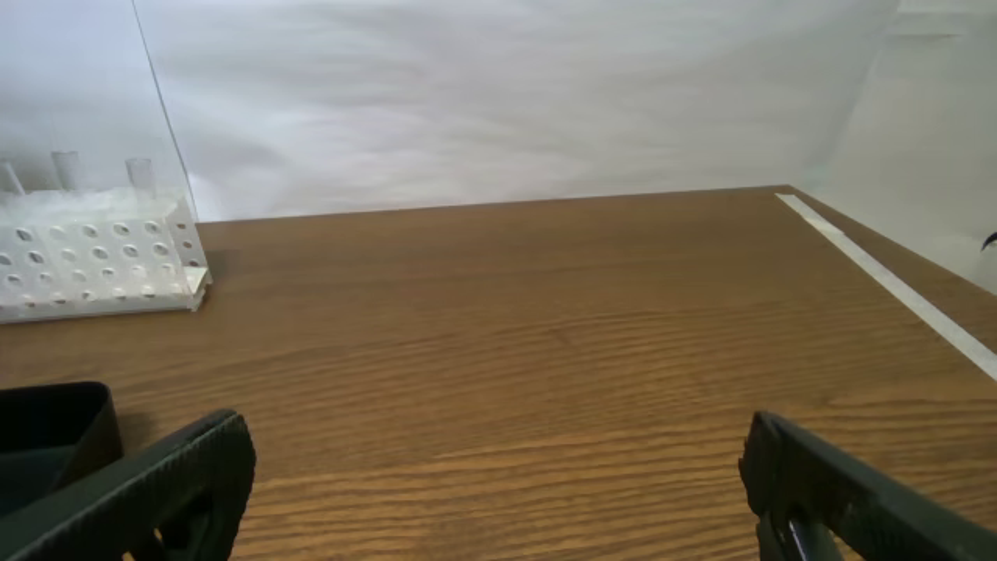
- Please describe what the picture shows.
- The picture shows a largely empty brown wood-grain tabletop before a white backdrop, with a white rack of clear tubes and a black container at the left and two dark gripper fingers in the foreground.
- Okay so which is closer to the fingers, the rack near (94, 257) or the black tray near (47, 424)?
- The black tray
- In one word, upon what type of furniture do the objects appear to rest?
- Table
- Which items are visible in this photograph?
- A white perforated rack holding clear tubes, a black open container, a strip of white tape and two dark gripper fingers are visible on or above a wooden surface.
